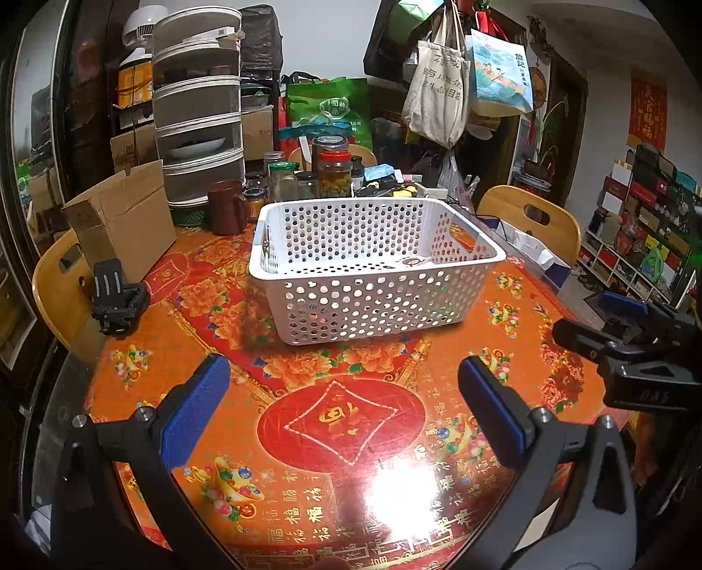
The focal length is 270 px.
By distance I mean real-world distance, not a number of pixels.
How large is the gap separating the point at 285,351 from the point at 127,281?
337mm

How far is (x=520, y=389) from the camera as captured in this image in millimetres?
274

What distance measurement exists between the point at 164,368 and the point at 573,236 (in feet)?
3.192

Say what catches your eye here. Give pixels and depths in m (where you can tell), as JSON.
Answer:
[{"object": "white perforated basket", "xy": [373, 263]}, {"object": "cardboard box", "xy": [127, 219], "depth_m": 0.365}, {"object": "desk", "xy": [334, 421], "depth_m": 0.255}]

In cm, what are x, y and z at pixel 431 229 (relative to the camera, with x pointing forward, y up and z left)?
(46.1, 8.7, -15.7)

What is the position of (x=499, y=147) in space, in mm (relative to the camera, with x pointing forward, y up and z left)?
(1037, 633, -751)

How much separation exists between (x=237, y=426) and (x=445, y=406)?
22.9cm

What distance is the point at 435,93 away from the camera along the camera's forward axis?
29.23 inches

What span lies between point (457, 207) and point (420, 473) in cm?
77.0

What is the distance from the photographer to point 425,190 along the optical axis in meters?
0.790

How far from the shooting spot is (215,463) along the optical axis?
20.0cm

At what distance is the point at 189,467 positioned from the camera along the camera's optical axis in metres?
0.189

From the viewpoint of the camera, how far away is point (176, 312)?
36.9cm

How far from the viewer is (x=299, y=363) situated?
31.5 centimetres

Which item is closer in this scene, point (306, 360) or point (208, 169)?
point (306, 360)

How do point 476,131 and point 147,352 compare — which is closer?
point 147,352

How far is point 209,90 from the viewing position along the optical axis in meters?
0.450

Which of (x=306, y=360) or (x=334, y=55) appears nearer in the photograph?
(x=306, y=360)
